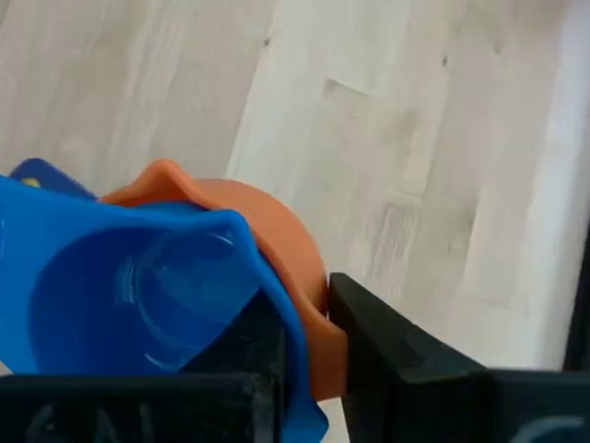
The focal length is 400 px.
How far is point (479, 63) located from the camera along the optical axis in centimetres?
31.4

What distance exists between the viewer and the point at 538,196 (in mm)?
328

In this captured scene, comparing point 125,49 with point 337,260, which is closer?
point 125,49

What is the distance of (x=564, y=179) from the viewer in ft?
1.110

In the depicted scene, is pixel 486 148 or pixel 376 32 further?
pixel 486 148

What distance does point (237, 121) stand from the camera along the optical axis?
0.243 m

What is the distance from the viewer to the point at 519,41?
1.079 ft

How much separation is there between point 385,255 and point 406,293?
3.1 cm

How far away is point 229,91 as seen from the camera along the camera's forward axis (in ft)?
0.795

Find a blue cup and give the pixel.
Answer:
[113,308]

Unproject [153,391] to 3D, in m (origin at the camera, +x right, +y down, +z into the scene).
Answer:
(-0.013, 0.015, 0.034)

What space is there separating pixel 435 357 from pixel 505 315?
0.929 ft

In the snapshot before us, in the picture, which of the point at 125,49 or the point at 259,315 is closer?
the point at 259,315

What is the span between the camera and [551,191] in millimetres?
333

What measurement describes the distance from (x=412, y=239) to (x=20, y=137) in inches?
9.74

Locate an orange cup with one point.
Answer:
(279, 265)

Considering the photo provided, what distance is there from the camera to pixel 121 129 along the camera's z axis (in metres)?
0.219

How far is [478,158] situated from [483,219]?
4.6 cm

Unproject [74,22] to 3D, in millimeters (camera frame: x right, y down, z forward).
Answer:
(-122, -110, 212)
